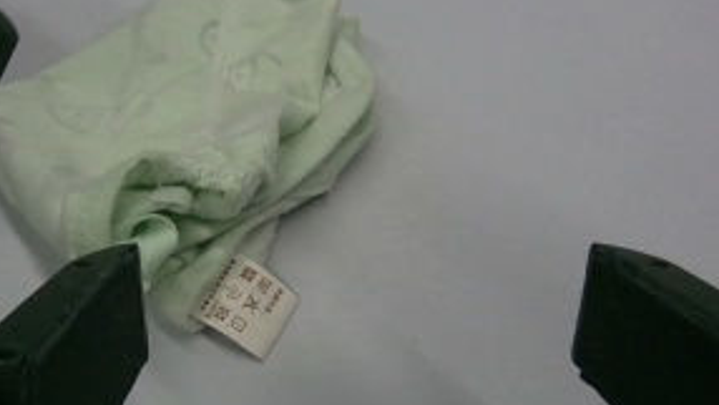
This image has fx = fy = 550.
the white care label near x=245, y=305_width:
2.0 cm
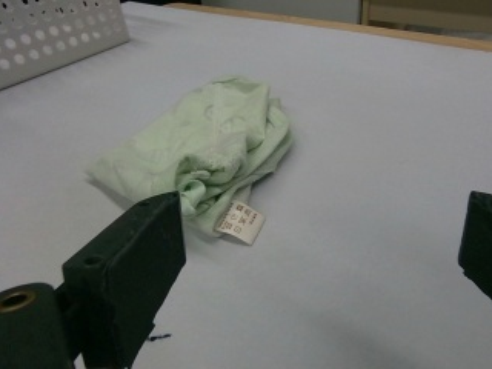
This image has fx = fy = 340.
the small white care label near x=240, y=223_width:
2.2 cm
